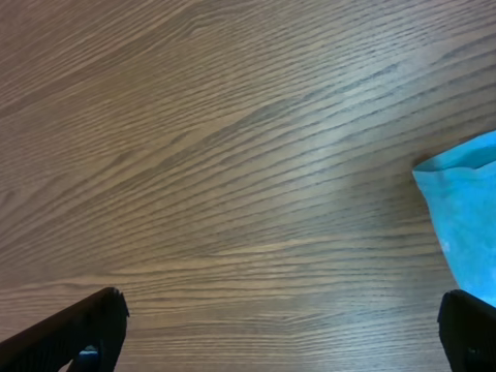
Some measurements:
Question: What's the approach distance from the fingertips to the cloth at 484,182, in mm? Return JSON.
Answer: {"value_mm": 144}

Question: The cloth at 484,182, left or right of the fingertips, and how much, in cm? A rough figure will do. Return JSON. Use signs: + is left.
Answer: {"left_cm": -14}

